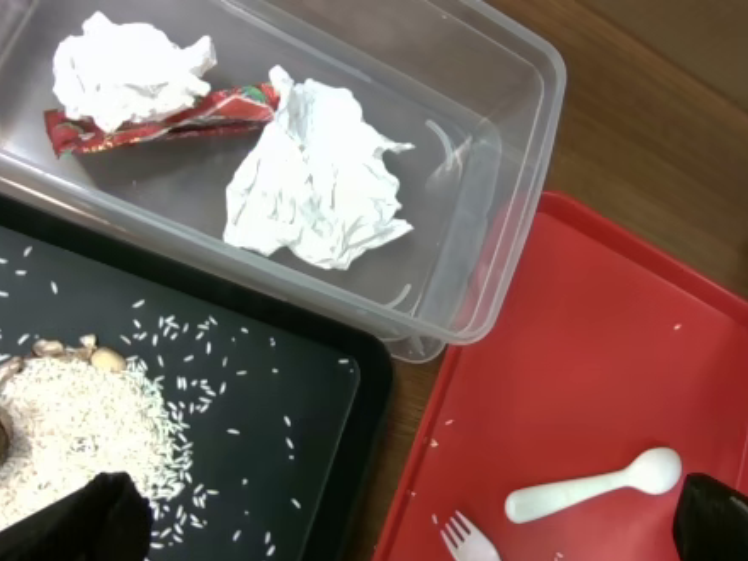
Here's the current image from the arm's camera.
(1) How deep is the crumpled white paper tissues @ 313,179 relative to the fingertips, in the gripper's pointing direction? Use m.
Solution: 0.273 m more.
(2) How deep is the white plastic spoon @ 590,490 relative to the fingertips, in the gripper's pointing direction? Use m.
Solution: 0.224 m more.
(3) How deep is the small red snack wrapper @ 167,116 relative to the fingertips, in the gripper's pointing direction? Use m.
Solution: 0.252 m more.
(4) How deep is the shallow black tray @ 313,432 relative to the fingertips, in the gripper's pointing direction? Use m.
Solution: 0.202 m more.
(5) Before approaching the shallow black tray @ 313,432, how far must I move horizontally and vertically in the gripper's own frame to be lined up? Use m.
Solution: Move 0.061 m left and 0.147 m down.
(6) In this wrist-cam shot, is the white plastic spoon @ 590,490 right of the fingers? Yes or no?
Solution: Yes.
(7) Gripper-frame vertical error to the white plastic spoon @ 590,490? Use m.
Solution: You'd move 0.217 m down.
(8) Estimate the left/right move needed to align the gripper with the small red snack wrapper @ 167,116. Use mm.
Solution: I'd say 137 mm left.
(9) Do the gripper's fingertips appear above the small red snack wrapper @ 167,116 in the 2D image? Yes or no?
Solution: No.
